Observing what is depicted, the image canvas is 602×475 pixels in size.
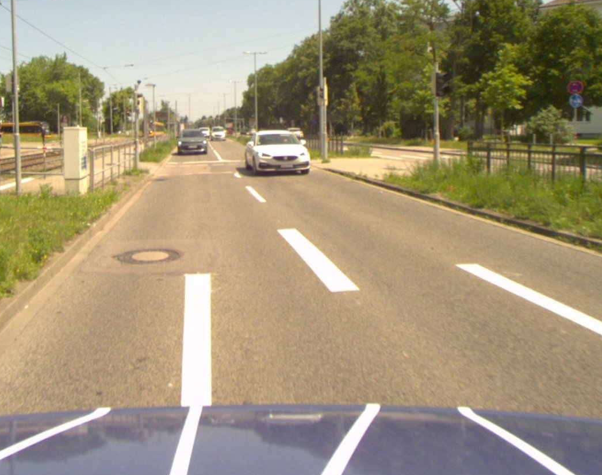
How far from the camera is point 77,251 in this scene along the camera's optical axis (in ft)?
21.3

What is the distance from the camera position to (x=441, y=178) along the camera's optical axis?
11566 millimetres

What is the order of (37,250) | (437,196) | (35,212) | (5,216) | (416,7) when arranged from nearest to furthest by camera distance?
(37,250), (5,216), (35,212), (437,196), (416,7)

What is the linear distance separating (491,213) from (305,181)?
5.85 meters

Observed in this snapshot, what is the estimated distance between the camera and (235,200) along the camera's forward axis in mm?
10872

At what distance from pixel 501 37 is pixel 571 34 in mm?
7837

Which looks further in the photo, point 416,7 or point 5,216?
point 416,7

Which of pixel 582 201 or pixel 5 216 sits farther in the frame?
pixel 582 201

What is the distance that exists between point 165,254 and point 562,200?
634cm

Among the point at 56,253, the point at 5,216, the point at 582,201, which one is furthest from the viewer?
the point at 582,201

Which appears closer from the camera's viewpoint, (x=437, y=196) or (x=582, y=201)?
(x=582, y=201)

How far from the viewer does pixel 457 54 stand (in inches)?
1781

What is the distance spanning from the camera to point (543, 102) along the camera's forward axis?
39.9 metres

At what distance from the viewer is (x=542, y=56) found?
42.3 m

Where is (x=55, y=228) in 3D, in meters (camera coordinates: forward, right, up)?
(7.04, -3.52, 0.09)

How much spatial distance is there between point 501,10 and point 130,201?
4418 cm

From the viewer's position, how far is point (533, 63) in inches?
1661

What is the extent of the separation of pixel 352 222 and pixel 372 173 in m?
6.36

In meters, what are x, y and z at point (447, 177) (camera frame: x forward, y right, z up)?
(11.78, 2.92, 1.34)

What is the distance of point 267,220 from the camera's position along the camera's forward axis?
27.9 feet

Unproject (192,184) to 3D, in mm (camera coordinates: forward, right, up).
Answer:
(15433, -3323, 1570)

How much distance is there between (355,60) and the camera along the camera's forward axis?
6612 centimetres

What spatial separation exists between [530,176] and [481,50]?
138 ft
